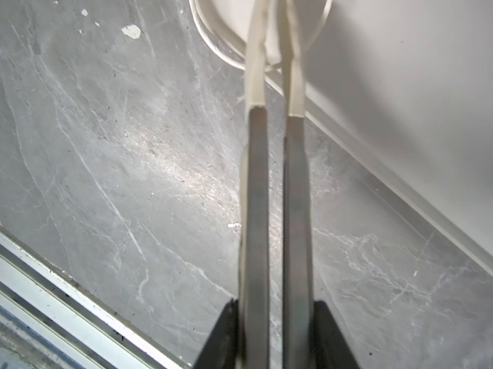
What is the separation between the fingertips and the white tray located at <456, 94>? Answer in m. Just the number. 0.165
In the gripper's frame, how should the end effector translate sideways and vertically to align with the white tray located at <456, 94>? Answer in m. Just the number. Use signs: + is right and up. (0.117, 0.045)
